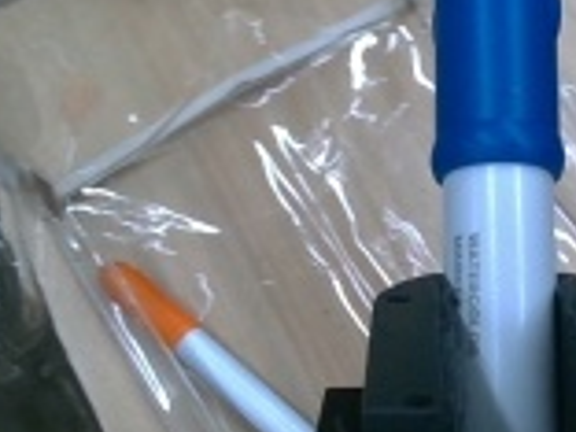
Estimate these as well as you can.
pixel of the blue cap = (496, 9)
